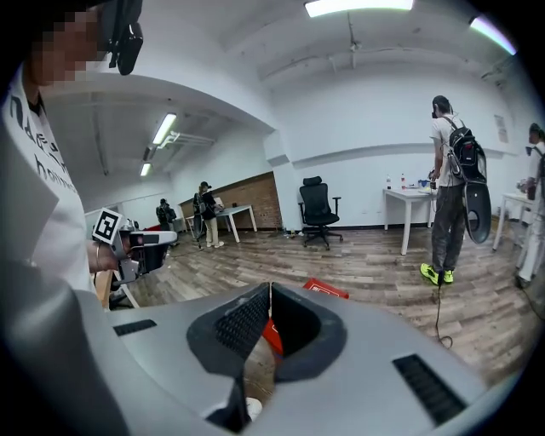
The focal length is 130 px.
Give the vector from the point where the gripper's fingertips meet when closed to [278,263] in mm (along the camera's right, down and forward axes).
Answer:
(118, 544, 1660)

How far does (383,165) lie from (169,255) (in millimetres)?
5024

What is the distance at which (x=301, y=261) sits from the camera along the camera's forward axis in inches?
67.01

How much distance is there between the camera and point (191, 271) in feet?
6.313

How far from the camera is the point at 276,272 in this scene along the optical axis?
156.2 centimetres

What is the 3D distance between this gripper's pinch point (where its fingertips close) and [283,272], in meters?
1.554

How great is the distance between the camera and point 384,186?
1787mm

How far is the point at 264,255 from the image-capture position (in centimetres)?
207.0

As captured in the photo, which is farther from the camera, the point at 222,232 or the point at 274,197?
the point at 222,232

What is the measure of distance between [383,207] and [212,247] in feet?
12.095

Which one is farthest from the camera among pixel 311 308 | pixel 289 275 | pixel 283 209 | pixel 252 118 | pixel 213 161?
pixel 213 161

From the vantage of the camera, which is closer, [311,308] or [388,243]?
[311,308]

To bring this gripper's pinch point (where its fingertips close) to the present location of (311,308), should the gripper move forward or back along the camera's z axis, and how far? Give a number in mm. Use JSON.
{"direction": "back", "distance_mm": 32}

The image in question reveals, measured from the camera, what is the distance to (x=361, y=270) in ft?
4.023

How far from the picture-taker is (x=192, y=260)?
7.764ft

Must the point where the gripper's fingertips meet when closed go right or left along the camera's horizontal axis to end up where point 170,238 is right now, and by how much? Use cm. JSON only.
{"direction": "left", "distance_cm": 23.0}

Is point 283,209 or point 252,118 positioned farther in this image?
point 283,209

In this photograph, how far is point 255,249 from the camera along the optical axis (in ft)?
7.858

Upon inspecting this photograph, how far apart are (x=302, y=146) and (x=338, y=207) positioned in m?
1.336

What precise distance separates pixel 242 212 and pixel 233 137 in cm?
200.9

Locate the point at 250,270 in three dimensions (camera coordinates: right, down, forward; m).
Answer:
(-0.283, 0.686, 1.725)

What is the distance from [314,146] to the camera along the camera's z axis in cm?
207.5

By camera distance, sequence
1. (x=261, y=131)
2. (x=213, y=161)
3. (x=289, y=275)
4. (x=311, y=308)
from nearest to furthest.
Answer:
(x=311, y=308)
(x=289, y=275)
(x=261, y=131)
(x=213, y=161)

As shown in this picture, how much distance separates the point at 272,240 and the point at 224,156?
2.569 m

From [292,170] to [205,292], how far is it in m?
2.459

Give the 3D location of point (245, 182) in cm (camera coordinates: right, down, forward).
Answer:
(-65.7, -100.0, 322.7)

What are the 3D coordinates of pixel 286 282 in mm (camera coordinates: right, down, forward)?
(173, 680, 1353)
